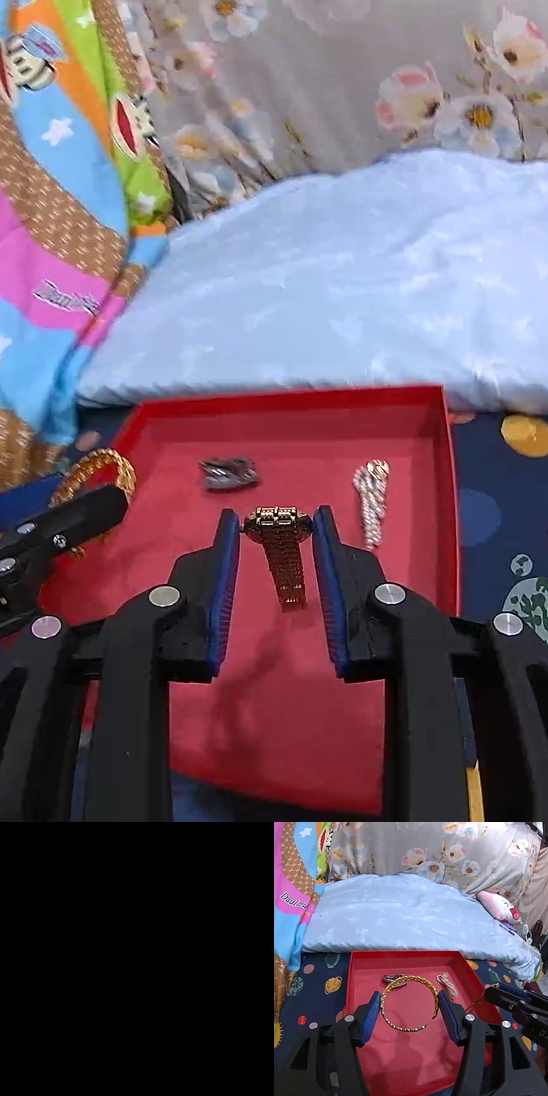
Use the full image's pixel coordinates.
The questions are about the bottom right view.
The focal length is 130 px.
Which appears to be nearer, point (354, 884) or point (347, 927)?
point (347, 927)

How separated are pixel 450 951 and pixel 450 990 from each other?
9.0cm

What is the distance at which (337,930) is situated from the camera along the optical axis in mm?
276

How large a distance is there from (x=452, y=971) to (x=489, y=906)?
874mm

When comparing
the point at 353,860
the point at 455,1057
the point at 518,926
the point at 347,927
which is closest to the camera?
the point at 455,1057

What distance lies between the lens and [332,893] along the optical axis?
0.456 metres

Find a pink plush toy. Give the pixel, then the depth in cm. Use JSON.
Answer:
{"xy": [501, 908], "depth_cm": 76.0}

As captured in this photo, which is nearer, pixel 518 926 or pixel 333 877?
pixel 333 877

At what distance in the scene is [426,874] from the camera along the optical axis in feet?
2.856

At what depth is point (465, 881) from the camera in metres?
0.901

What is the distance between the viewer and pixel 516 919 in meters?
0.788

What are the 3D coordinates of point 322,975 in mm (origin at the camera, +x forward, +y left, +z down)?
(224, 184, 34)

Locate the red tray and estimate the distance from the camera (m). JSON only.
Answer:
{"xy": [402, 955], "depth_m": 0.258}

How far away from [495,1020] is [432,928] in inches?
11.66

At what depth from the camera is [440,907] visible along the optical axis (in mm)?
570

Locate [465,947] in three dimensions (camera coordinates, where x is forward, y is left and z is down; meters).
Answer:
(0.344, -0.153, -0.034)

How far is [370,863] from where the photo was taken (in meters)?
0.731

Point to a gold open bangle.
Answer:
[388,1007]

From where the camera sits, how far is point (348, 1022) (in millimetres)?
69

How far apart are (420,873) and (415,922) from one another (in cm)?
74.1

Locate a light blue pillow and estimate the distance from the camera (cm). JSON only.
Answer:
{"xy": [409, 915], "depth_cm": 41.4}
